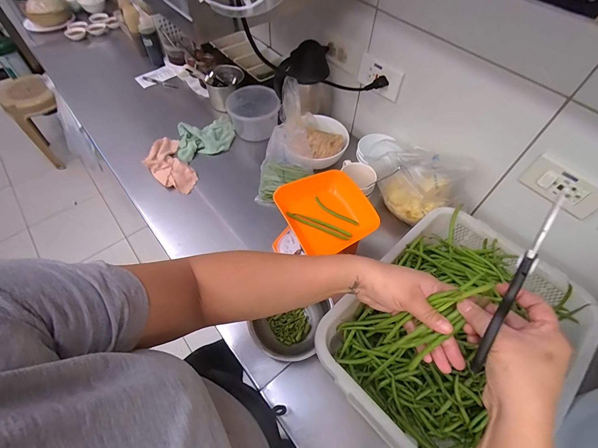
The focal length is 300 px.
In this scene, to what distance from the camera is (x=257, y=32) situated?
897 mm

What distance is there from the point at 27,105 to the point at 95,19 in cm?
80.2

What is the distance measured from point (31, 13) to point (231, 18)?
51.70 inches

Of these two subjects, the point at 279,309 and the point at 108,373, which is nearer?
the point at 108,373

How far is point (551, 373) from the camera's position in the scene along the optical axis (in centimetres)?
26.2

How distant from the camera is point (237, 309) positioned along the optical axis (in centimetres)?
35.5

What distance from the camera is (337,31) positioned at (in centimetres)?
71.9

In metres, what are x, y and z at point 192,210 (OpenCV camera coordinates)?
(-0.260, -0.032, 0.734)

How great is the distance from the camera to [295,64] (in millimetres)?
751

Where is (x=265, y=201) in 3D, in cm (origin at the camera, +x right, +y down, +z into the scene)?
(-8.2, -5.4, 73.9)

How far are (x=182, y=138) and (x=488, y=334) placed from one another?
0.817m

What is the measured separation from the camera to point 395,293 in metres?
0.342

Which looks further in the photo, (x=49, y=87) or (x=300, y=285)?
(x=49, y=87)

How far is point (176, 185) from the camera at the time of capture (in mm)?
755

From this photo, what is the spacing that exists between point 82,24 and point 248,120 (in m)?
1.003

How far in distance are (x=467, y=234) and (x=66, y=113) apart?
1.513m

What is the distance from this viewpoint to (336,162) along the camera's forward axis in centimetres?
76.1

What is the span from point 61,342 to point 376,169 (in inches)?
24.25

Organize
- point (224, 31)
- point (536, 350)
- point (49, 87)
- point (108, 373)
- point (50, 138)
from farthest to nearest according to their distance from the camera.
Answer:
point (50, 138) > point (49, 87) > point (224, 31) > point (536, 350) > point (108, 373)

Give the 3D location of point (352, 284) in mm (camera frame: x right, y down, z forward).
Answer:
(65, 74, 367)

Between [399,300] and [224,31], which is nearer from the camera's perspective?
[399,300]

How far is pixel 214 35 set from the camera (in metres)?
0.479

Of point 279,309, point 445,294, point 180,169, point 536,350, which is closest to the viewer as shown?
point 536,350
